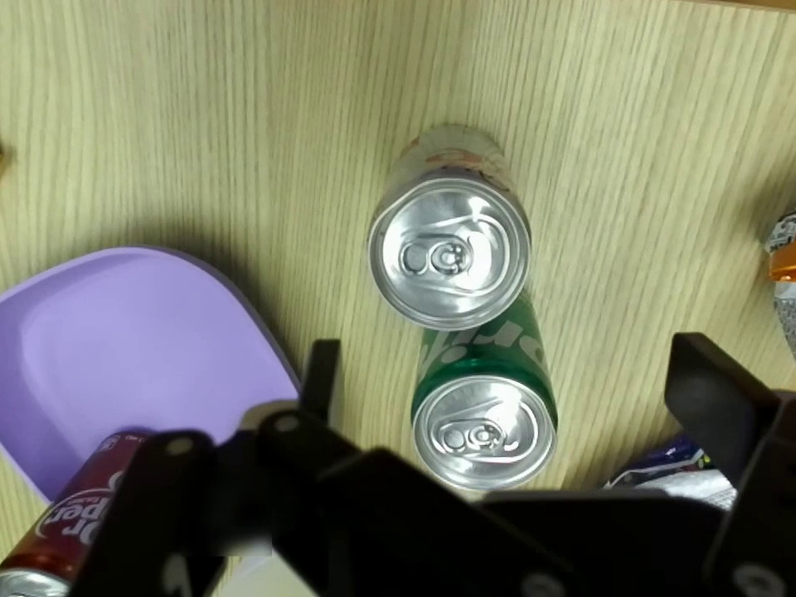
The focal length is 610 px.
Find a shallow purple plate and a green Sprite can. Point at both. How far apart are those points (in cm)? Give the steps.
Shallow purple plate: at (123, 342), depth ≈ 34.9 cm
Green Sprite can: at (483, 405), depth ≈ 22.4 cm
Offset in the image plane ≈ 19.0 cm
Depth offset = 34.9 - 22.4 = 12.5 cm
Total distance = √(offset in the image plane² + depth offset²) = √(19.0² + 12.5²) = 22.7 cm
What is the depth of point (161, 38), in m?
0.284
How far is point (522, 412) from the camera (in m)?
0.223
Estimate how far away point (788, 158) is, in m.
0.278
